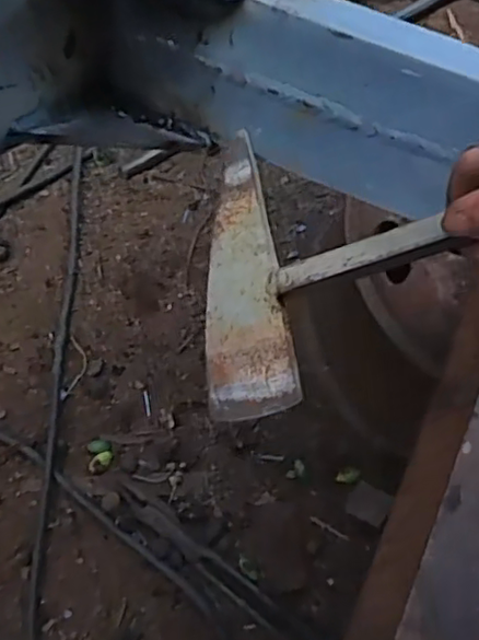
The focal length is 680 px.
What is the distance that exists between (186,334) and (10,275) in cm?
29.7

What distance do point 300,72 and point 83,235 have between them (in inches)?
28.05

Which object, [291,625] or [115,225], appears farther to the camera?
[115,225]

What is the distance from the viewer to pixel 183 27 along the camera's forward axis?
0.46 m

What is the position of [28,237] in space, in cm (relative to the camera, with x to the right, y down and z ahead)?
(-33.6, -13.0, 109.7)

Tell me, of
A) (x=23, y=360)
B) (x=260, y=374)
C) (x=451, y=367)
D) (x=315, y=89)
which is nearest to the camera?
(x=260, y=374)

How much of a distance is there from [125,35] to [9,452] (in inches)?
26.36

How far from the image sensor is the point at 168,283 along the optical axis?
1.07 meters

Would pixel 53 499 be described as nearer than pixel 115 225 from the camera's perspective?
Yes

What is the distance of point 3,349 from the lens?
1.03 metres

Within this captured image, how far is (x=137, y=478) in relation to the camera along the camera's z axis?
947mm

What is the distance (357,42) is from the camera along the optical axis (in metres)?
0.43

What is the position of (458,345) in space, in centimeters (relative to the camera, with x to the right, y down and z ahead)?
(23.7, 2.7, 73.9)

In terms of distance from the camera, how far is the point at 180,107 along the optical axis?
1.589 ft

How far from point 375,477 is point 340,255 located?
26.40 inches

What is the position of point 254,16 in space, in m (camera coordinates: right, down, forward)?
(0.009, -0.190, 0.439)

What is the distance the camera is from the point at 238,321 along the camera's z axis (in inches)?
14.19

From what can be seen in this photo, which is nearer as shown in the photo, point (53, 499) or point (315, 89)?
point (315, 89)

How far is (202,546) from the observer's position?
35.80 inches

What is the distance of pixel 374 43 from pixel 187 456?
26.20 inches

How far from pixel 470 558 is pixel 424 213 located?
9.31 inches

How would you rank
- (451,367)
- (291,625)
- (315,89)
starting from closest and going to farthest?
(315,89) < (451,367) < (291,625)

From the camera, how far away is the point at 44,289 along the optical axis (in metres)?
1.07
